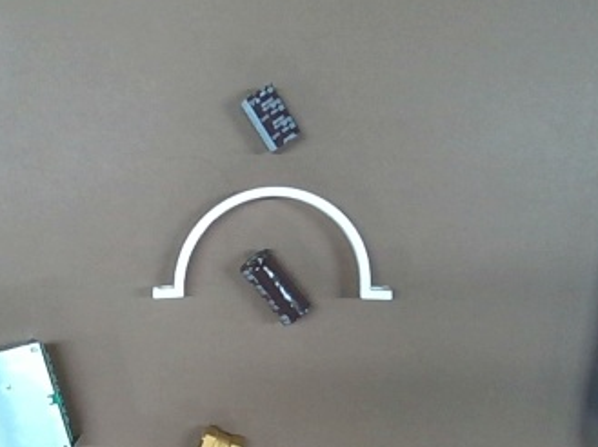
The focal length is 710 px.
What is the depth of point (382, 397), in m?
0.62
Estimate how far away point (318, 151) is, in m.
0.59
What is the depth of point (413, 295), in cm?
60.8
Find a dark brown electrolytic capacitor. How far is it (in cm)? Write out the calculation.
Pixel: (264, 269)
Edge pixels: (251, 256), (300, 316)
Apparent span = √((300 − 251)² + (316 − 256)²) = 77 px
Real span ≈ 6.5 cm
Distance = focal length × real span / apparent span = 710 × 6.5 / 77 = 59.9 cm
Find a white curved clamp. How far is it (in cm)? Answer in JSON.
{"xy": [175, 291], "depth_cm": 58.6}
